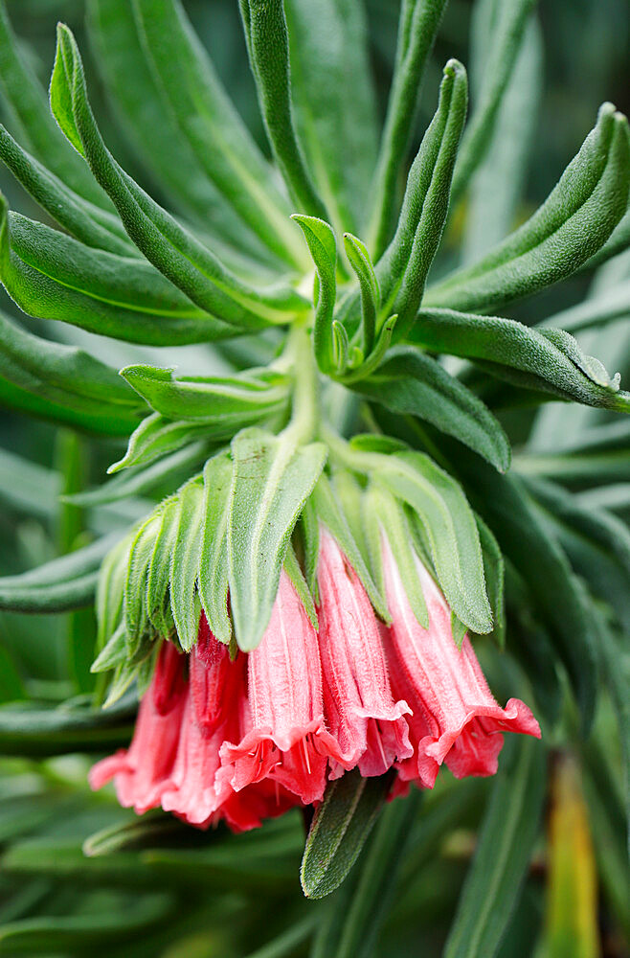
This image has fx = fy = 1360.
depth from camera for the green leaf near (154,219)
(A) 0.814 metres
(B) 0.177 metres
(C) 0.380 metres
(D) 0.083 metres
B
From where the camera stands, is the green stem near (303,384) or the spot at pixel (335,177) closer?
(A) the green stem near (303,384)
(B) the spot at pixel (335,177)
A
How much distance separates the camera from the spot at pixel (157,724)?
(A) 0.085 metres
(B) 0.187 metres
B
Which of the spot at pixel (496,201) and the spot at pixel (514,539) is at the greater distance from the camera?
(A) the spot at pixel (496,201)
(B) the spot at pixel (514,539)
A
